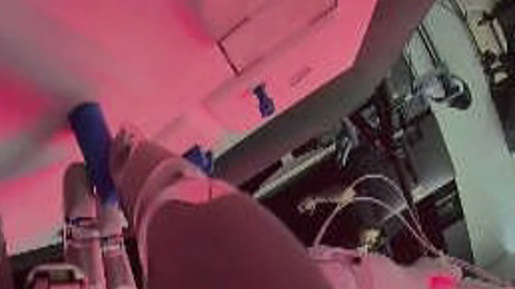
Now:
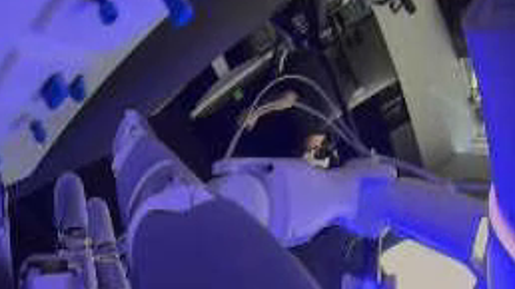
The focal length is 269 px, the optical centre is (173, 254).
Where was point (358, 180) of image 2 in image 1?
[429, 278]
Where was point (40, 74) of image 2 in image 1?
[188, 142]
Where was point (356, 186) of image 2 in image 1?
[427, 284]
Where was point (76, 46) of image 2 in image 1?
[220, 125]
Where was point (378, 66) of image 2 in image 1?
[436, 163]
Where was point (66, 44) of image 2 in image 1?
[215, 122]
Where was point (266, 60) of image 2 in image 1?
[329, 152]
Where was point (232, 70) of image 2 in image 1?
[296, 159]
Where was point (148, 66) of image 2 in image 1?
[248, 151]
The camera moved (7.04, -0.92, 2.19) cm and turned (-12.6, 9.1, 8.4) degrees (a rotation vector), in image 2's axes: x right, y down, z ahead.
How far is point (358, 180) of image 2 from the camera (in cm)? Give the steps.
Same point in image 1: (429, 278)
Lens distortion: too large to triangulate
Depth by eye ≈ 38.6 cm
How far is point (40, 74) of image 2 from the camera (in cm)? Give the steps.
Same point in image 1: (188, 142)
Lens distortion: too large to triangulate
Depth by eye ≈ 18.9 cm
